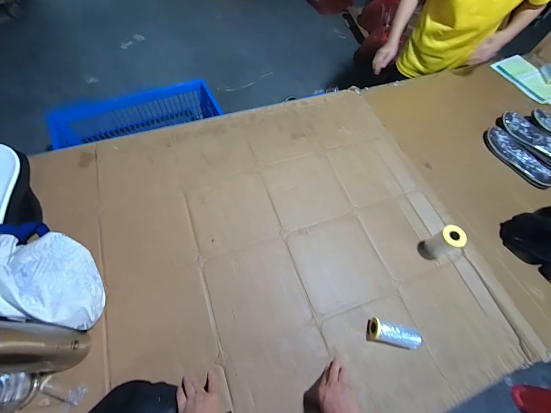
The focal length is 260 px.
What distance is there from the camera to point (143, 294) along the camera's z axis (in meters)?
0.644

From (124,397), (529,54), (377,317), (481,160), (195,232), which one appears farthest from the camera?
(529,54)

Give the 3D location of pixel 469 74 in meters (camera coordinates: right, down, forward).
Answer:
(0.897, -0.608, 1.186)

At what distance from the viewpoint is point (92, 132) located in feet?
4.866

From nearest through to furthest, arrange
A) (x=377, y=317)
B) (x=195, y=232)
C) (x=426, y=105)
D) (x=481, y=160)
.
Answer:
(x=377, y=317)
(x=195, y=232)
(x=481, y=160)
(x=426, y=105)

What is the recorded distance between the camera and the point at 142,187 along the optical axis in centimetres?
77.0

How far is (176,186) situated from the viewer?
781 mm

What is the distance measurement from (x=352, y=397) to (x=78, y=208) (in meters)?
0.832

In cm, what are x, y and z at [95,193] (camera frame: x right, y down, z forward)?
(-53.1, -3.9, 75.8)

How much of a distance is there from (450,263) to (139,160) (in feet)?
3.213

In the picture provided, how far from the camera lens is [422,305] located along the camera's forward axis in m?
0.667

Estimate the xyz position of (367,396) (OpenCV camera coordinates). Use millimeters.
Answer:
(204, 423, 571)

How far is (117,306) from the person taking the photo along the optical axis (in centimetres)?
62.8

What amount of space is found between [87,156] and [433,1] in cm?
143.4

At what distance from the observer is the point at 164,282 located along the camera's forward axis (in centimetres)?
66.0

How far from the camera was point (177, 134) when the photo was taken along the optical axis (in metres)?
0.876

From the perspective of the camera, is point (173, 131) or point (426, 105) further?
point (426, 105)

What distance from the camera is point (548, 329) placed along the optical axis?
0.643 metres

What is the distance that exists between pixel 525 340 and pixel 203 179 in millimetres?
947

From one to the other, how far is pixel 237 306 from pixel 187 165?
1.506 ft

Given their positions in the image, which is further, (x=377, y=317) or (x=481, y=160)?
(x=481, y=160)

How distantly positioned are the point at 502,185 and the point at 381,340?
61.3cm

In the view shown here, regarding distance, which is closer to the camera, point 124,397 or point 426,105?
point 124,397
